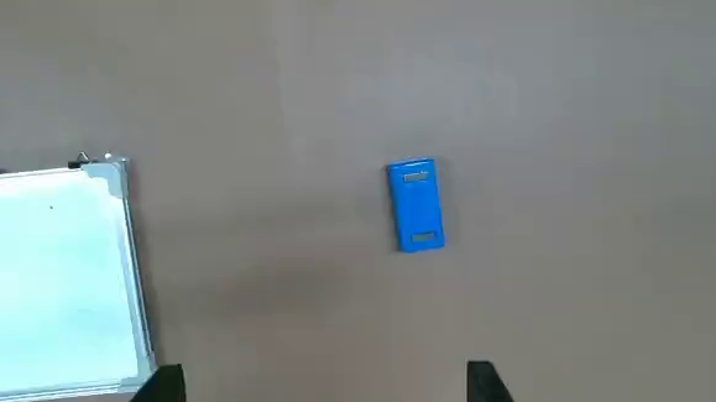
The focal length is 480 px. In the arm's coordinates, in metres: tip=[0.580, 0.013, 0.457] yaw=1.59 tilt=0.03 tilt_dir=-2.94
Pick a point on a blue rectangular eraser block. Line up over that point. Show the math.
Blue rectangular eraser block: pixel (413, 177)
Where the gripper would land: (352, 209)
Error right in the image ≈ 0.072 m
Error up in the image ≈ 0.040 m
Image right, in the arm's axes = (cos(yaw), sin(yaw)) = (cos(1.59), sin(1.59)) = (-0.019, 1.000)
Image up, in the arm's axes = (-sin(yaw), cos(yaw)) = (-1.000, -0.019)
Move = error right × image right + error up × image up = 0.072 × (-0.019, 1.000) + 0.040 × (-1.000, -0.019) = (-0.041, 0.071) m
Target = tip + move = (0.580, 0.013) + (-0.041, 0.071) = (0.539, 0.084) m
Length of the move = √((-0.041)² + 0.071²) = 0.082 m
Lined up before moving (within 0.02 m)? 0.082 ≥ 0.02, so no
